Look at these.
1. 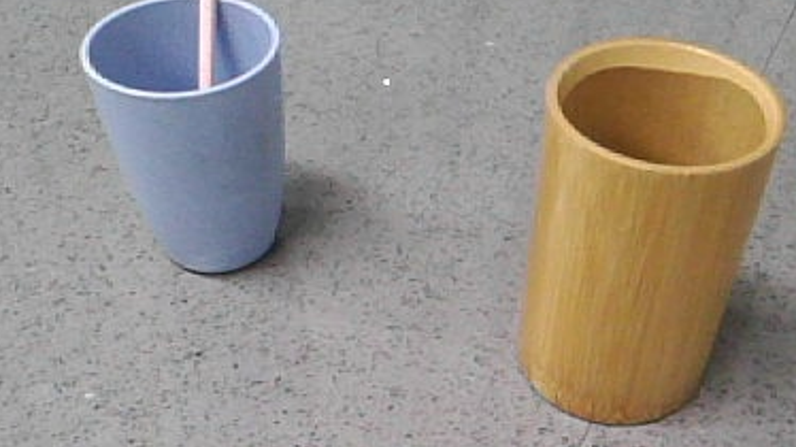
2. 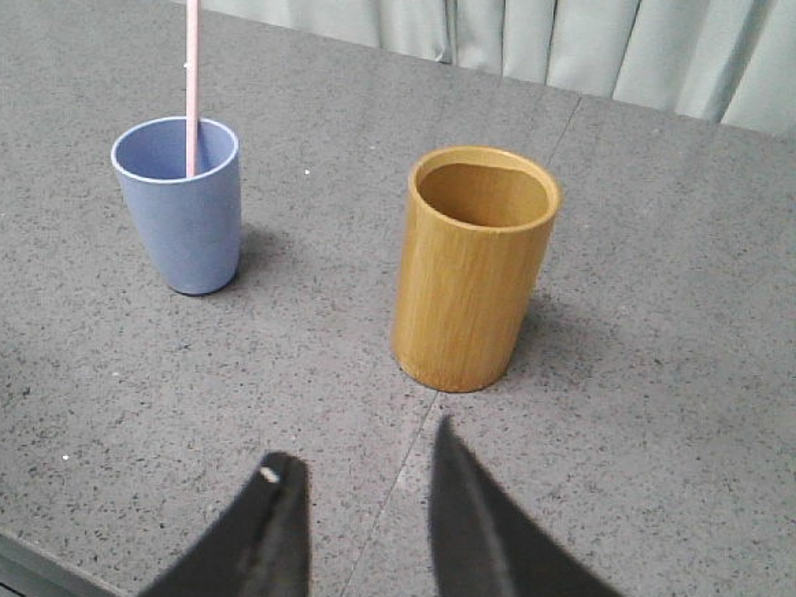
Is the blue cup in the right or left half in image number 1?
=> left
